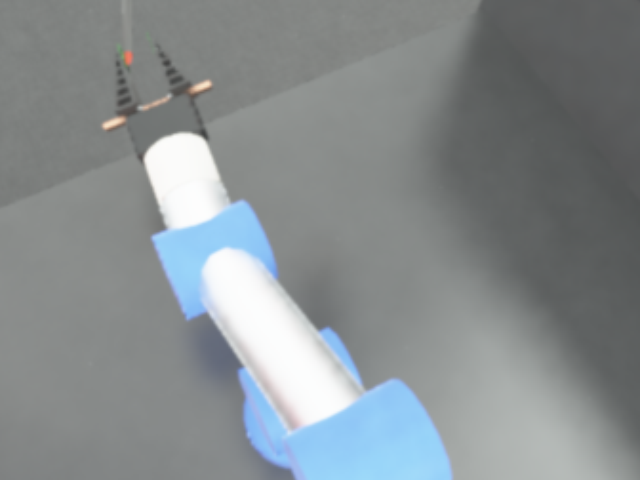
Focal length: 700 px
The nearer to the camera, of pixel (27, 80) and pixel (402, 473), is pixel (402, 473).
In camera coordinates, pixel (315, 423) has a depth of 49.7 cm.
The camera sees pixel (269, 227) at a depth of 86.7 cm.
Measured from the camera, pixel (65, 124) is 185.5 cm away.
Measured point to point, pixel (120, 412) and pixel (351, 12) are 160.4 cm apart.
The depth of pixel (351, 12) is 208.0 cm.
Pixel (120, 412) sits 76.9 cm from the camera.
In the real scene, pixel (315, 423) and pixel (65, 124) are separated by 156.9 cm, point to point.
